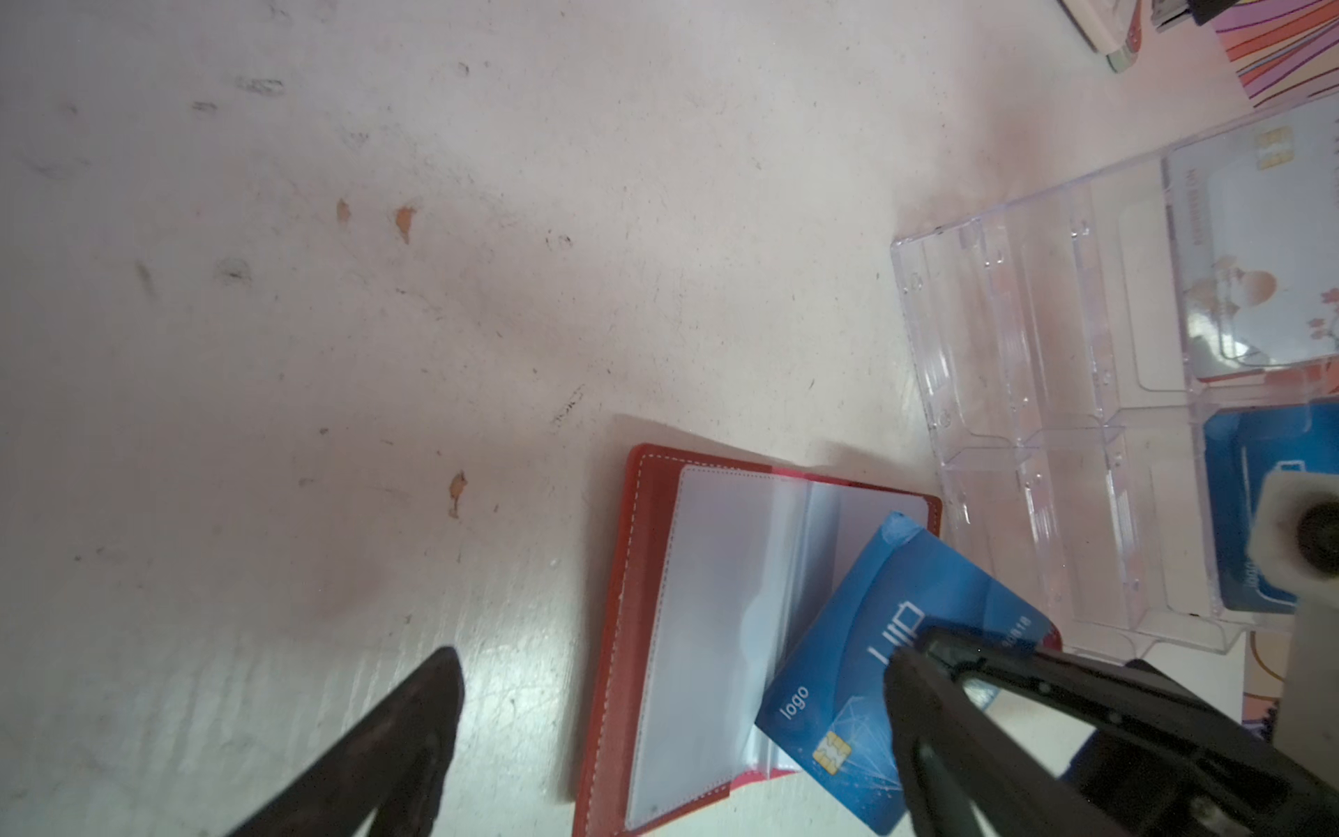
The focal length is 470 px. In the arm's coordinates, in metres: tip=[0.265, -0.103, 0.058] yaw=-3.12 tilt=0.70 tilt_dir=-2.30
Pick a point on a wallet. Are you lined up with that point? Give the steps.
Wallet: at (741, 538)
Going straight down, the gripper lands at: (586, 602)
Error right in the picture ≈ 0.052 m
Error up in the picture ≈ 0.013 m
Picture right, in the arm's axes = (cos(yaw), sin(yaw)) = (cos(-3.12), sin(-3.12)) = (-1.000, -0.022)
Picture up, in the arm's axes = (-sin(yaw), cos(yaw)) = (0.022, -1.000)
Move = error right × picture right + error up × picture up = 0.052 × (-1.000, -0.022) + 0.013 × (0.022, -1.000) = (-0.052, -0.014) m
Goal = tip + move = (0.265, -0.103) + (-0.052, -0.014) = (0.213, -0.117) m
Length of the move = √((-0.052)² + (-0.014)²) = 0.054 m
Lined up (within 0.02 m)? 0.054 ≥ 0.02, so no
